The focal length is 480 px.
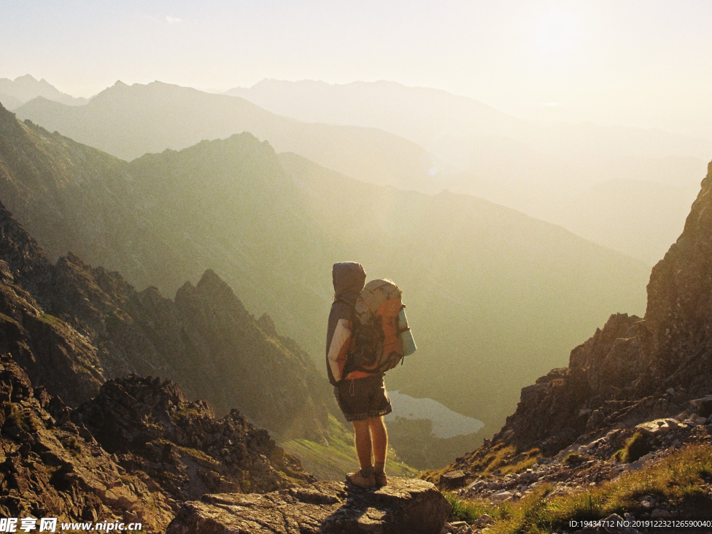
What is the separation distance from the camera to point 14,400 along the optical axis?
60.9 feet

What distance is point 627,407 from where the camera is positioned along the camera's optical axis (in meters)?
21.1

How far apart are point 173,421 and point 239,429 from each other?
330 inches

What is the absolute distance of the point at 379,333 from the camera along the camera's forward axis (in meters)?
8.79

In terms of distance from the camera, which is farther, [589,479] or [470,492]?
[470,492]

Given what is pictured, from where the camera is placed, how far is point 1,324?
2712 inches

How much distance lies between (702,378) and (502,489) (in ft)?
28.4

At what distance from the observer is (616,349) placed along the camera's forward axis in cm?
2824

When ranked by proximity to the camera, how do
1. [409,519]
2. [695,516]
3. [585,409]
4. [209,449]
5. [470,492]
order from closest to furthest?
[695,516], [409,519], [470,492], [585,409], [209,449]

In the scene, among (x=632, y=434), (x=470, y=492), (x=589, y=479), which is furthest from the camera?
(x=470, y=492)

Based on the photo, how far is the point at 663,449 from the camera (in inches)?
469

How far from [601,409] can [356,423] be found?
63.0 ft

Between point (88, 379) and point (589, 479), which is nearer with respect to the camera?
point (589, 479)

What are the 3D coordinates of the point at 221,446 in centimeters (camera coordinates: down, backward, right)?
(1495, -3982, -1117)

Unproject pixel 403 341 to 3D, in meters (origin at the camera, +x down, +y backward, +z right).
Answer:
(1.42, -9.07, 0.91)

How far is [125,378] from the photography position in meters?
40.4

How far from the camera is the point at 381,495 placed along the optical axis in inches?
346

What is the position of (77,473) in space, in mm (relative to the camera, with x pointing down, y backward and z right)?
(6531, -15233, -8808)

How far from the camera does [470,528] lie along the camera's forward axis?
8800 millimetres

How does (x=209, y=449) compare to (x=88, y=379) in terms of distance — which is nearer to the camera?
(x=209, y=449)

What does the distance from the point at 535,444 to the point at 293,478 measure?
24987mm

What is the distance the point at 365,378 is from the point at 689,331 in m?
19.0

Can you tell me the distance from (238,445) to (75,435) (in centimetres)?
2100
